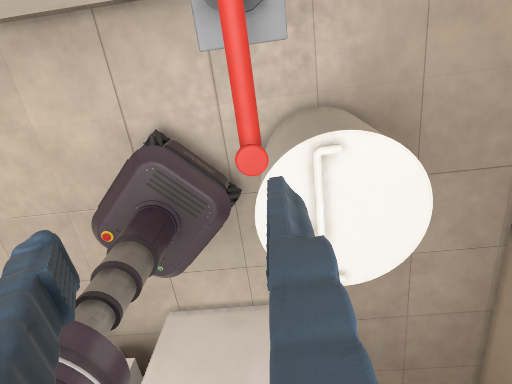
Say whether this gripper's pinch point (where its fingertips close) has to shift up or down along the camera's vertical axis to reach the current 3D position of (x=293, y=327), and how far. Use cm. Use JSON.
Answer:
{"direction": "down", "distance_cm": 2.5}

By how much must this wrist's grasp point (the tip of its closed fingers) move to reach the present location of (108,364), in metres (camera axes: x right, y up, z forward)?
(-0.287, -0.316, 0.417)

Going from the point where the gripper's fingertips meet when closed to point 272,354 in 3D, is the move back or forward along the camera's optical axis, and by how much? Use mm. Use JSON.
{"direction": "back", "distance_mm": 119}

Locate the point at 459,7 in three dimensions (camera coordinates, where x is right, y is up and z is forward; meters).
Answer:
(0.678, 0.615, 1.081)

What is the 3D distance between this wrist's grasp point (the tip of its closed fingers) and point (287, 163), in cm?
66.0

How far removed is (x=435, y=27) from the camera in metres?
1.107

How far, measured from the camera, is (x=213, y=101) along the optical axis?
1.237m

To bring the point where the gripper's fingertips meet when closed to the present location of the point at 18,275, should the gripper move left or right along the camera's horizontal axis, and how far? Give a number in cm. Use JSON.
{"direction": "left", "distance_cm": 11.3}

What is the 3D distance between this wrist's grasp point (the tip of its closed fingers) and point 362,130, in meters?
0.678

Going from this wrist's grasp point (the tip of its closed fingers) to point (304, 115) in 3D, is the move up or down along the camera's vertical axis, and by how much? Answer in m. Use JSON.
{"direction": "up", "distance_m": 0.275}

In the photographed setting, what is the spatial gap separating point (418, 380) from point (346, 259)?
136.0 cm

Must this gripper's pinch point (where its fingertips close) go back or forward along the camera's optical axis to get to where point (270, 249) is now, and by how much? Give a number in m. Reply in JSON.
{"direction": "back", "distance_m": 0.079}

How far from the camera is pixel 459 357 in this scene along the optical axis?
1722mm

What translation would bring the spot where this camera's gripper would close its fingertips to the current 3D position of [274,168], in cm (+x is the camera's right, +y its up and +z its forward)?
(3.9, 7.0, 65.8)

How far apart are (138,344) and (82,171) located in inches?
39.87

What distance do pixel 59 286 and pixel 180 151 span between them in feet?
3.554

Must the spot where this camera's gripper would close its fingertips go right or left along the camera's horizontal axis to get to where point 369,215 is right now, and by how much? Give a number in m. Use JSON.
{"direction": "right", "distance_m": 0.304}

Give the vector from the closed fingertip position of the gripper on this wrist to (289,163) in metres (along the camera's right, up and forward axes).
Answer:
(0.078, 0.082, 0.651)

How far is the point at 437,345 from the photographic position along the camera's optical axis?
1.694 metres

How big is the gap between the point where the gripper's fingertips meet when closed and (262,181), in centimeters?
68.1
